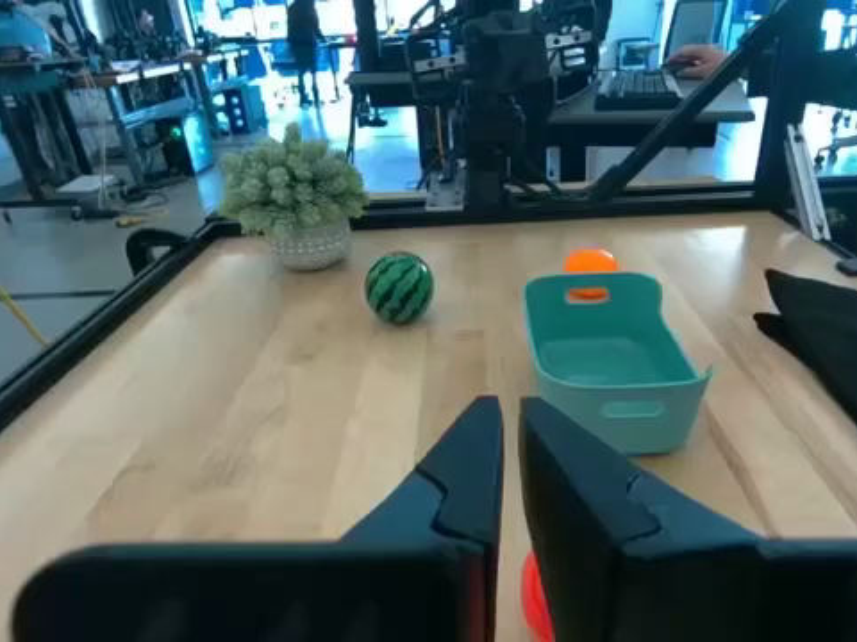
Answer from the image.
The left/right displacement of the teal tupperware @ (636, 371) relative to the tool tip is 0.118 m to the right.
The separation between the fingertips and the dark green striped ball @ (397, 284) measures 0.390 m.
Measured along the approach axis, the fingertips are short of the teal tupperware @ (636, 371) by 0.289 m.
